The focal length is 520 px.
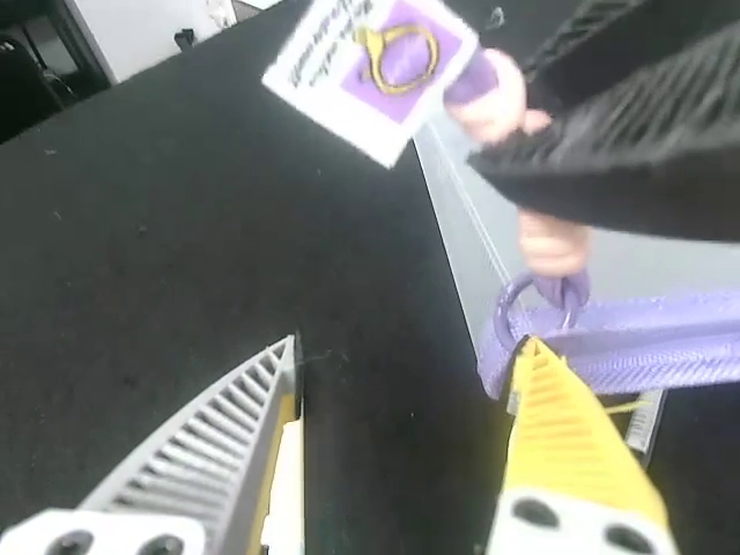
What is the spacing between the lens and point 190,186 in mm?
327

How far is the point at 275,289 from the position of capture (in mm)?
268

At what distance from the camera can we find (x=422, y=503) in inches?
7.53

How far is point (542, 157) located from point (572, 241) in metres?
0.031

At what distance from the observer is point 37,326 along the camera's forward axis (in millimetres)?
280

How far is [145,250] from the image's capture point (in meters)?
0.300

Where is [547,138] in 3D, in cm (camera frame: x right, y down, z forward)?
(3.2, -2.2, 8.8)

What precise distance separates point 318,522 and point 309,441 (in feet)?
0.100

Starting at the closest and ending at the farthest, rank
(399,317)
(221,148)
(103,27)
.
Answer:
1. (399,317)
2. (221,148)
3. (103,27)

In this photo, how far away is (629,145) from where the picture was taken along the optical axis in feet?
0.234

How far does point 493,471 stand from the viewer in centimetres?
19.2

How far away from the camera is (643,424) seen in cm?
18.3

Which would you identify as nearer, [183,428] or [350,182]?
[183,428]

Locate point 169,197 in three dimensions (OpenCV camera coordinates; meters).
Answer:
(-0.116, -0.045, 0.324)

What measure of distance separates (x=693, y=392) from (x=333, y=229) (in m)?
0.179

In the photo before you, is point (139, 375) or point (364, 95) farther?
point (139, 375)

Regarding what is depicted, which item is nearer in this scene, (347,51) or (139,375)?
(347,51)

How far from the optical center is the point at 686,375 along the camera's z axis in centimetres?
13.9

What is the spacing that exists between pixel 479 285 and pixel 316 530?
0.407 ft

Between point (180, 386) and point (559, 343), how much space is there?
17.0 centimetres

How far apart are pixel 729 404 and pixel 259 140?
0.287 meters

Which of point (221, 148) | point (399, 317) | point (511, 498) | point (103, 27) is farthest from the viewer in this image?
point (103, 27)

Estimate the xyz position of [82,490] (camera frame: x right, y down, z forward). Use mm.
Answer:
(-113, 90, 216)
